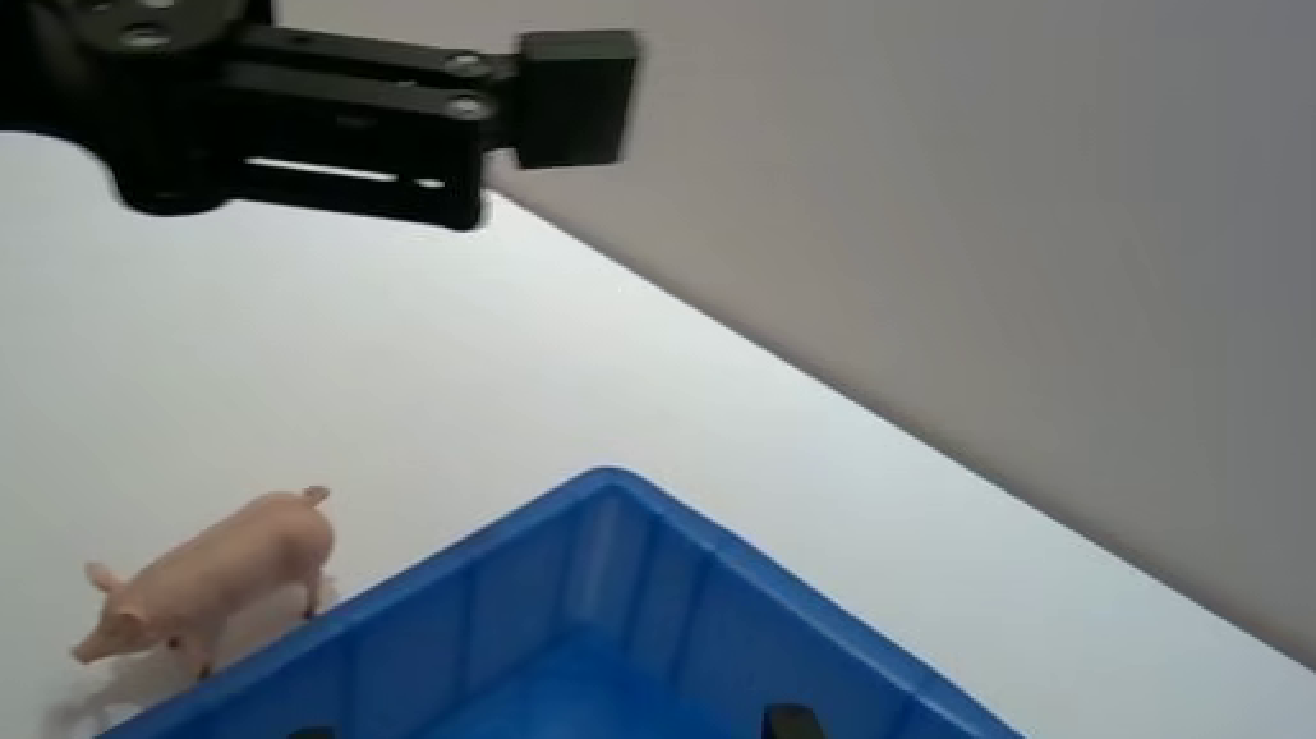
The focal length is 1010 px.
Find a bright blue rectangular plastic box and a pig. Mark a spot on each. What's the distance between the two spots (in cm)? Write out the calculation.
Bright blue rectangular plastic box: at (540, 699), depth ~ 35.0 cm
Pig: at (274, 545), depth ~ 34.3 cm
Offset in the image plane ~ 10.5 cm
Depth offset = 35.0 - 34.3 = 0.7 cm
Distance = sqrt(offset in the image plane**2 + depth offset**2) = sqrt(10.5**2 + 0.7**2) = 10.5 cm
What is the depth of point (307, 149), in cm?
14.3
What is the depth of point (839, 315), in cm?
52.5
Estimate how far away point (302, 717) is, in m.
0.281
